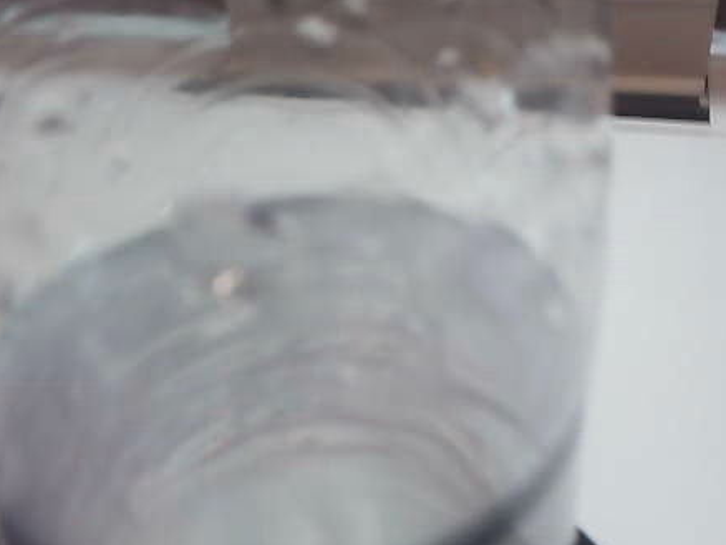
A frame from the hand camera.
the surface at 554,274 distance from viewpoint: 0.32 m
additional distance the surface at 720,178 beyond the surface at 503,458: 0.16 m
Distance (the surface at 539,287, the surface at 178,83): 0.24 m
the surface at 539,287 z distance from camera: 0.31 m
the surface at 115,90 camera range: 0.42 m
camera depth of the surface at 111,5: 0.44 m
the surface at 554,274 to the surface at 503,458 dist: 0.11 m
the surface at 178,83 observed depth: 0.43 m
